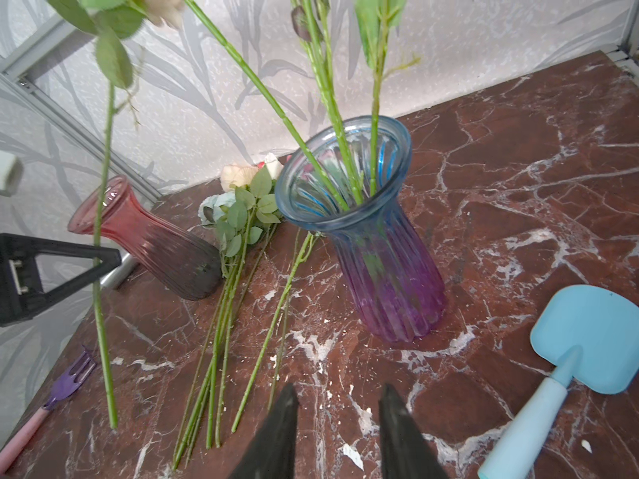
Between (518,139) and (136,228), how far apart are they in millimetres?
592

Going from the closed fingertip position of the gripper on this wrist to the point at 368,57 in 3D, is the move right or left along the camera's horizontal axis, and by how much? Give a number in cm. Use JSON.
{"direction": "right", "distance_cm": 2.7}

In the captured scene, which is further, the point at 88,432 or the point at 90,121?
the point at 90,121

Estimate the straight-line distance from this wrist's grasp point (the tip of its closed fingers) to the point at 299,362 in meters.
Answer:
0.290

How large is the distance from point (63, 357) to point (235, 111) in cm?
64.8

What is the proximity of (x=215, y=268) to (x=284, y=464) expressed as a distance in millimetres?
474

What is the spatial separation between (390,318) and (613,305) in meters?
0.205

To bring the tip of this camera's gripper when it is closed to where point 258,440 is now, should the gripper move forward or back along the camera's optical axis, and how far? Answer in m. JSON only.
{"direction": "back", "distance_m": 0.024}

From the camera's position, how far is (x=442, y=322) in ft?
1.009

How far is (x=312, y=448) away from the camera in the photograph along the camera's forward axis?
29.8cm

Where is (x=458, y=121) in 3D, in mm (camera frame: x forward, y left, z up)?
(482, -256, 202)

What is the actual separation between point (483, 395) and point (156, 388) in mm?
474

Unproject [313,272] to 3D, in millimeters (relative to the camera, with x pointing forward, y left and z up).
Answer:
(440, 9, -50)

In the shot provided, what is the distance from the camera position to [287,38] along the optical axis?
1.765ft

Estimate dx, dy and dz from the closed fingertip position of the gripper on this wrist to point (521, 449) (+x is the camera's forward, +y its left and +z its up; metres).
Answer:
(0.110, -0.157, -0.105)

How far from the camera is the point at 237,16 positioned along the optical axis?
52.3 cm

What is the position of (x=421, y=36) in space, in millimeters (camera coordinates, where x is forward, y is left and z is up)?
(494, -191, 353)

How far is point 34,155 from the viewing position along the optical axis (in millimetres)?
704

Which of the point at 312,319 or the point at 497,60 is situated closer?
the point at 312,319

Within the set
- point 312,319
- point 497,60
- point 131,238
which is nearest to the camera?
point 312,319

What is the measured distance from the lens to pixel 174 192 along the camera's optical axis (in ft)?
2.824

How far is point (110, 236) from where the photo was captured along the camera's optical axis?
40.2 cm

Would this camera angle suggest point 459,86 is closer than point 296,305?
No

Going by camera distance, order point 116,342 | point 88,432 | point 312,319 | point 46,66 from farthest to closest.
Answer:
point 46,66
point 116,342
point 88,432
point 312,319

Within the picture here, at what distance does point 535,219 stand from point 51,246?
513mm

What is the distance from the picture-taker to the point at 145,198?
0.915m

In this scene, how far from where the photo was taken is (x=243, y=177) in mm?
558
